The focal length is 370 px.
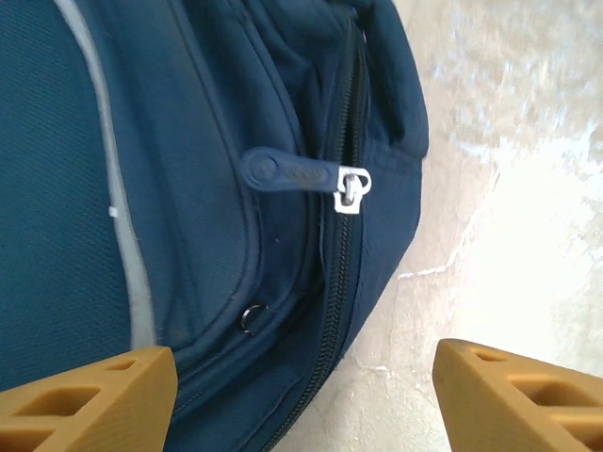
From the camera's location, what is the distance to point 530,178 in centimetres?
19.1

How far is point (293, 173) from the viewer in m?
0.119

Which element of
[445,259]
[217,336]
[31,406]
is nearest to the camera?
[31,406]

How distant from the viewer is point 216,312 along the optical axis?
5.19 inches

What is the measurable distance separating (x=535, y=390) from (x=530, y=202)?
0.143 m

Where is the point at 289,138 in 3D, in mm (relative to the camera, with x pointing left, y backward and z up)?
(3, -143, 34)

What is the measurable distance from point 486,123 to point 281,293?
149 mm

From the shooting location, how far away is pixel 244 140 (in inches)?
5.69

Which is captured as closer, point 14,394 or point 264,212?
point 14,394

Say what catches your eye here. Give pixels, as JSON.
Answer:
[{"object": "navy fabric", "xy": [188, 132]}, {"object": "metal slider", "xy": [350, 188]}]

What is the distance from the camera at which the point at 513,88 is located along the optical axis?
205 millimetres

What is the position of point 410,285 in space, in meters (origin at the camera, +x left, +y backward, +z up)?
(-0.055, -0.182, -0.029)

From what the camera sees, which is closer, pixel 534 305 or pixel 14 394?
pixel 14 394

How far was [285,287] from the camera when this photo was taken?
0.141 m

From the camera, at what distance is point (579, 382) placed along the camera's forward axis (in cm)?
6.7

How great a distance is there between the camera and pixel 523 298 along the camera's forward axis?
0.576ft

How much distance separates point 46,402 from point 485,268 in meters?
0.179

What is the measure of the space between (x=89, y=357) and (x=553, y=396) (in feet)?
0.439
